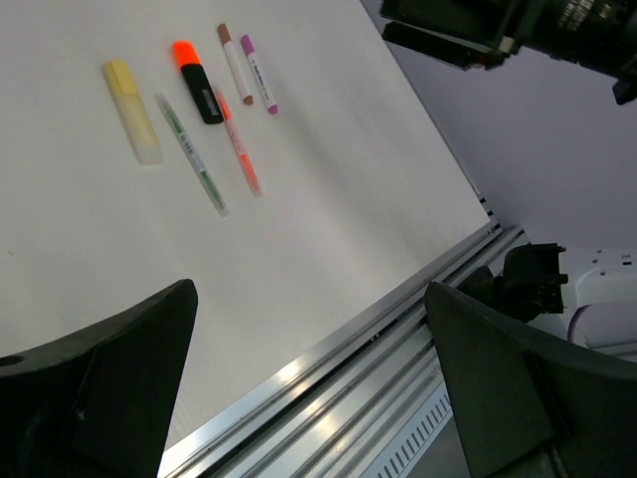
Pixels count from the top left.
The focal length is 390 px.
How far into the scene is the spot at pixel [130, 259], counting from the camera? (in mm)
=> 342 mm
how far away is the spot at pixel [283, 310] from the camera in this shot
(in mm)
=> 410 mm
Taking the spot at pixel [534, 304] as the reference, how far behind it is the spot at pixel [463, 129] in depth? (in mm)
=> 350 mm
